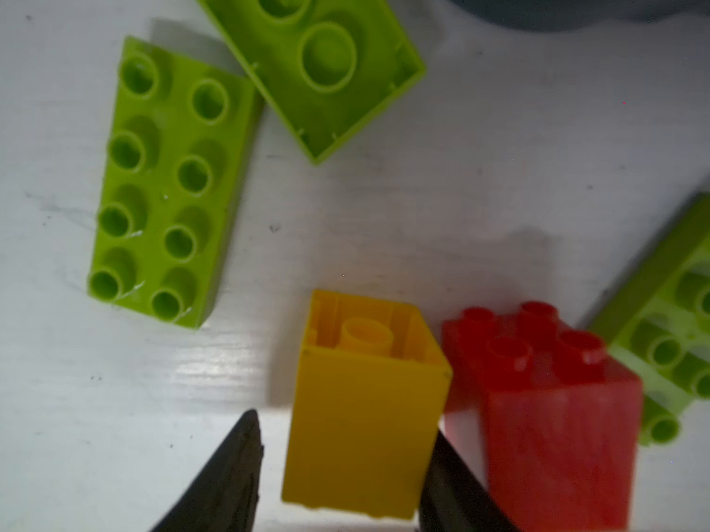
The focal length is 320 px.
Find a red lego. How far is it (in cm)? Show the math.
Pixel: (549, 396)
Edges: (481, 421), (642, 412)
Size in pixels = √((642 - 481)² + (421 - 412)²) = 161 px
Actual size ≈ 3.3 cm
Depth = focal length × actual size / size in pixels = 320 × 3.3 / 161 = 6.6 cm
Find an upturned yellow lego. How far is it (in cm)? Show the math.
Pixel: (362, 407)
Edges: (294, 395), (439, 418)
Size in pixels = √((439 - 294)² + (418 - 395)²) = 147 px
Actual size ≈ 3.1 cm
Depth = focal length × actual size / size in pixels = 320 × 3.1 / 147 = 6.7 cm
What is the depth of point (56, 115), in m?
0.086
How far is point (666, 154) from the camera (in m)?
0.085
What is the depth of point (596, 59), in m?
0.081
